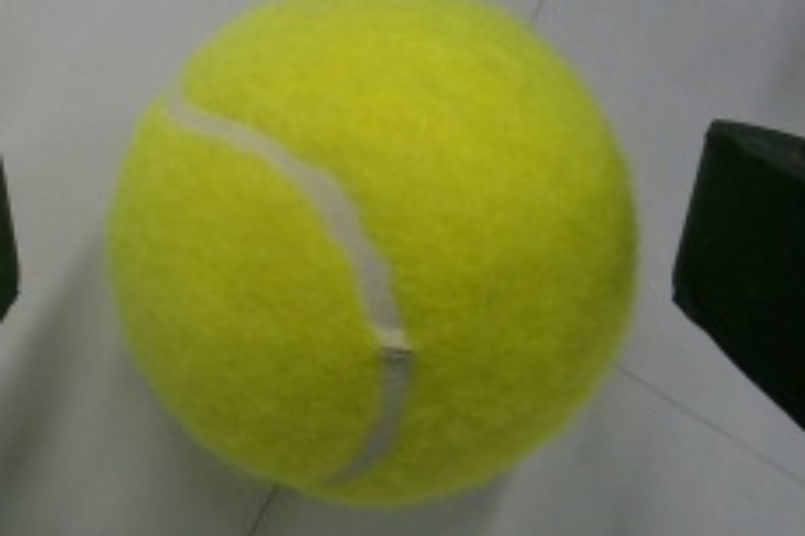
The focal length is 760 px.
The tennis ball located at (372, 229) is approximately 59 mm in width.
